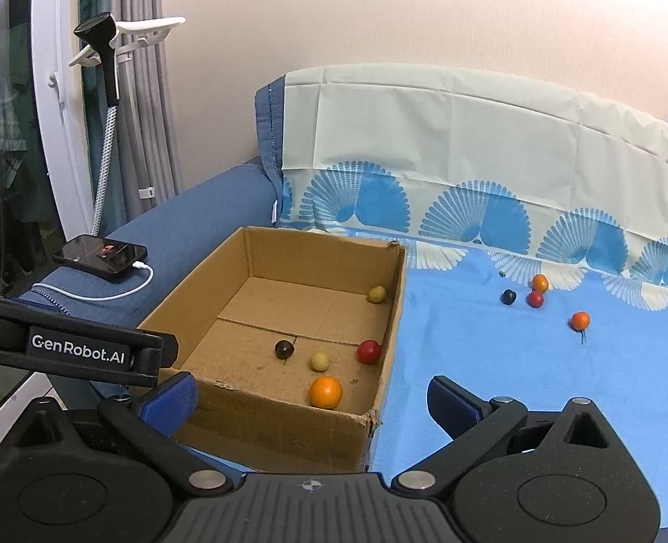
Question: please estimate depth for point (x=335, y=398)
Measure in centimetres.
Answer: Approx. 38.1 centimetres.

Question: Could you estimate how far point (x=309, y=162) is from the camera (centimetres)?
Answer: Approx. 81.7 centimetres.

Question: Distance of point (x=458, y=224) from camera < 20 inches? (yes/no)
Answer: No.

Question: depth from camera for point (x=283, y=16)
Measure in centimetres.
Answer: Approx. 81.9 centimetres.

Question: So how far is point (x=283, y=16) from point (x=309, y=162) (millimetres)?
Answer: Approx. 481 millimetres.

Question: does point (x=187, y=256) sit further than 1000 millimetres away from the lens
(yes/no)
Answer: No.

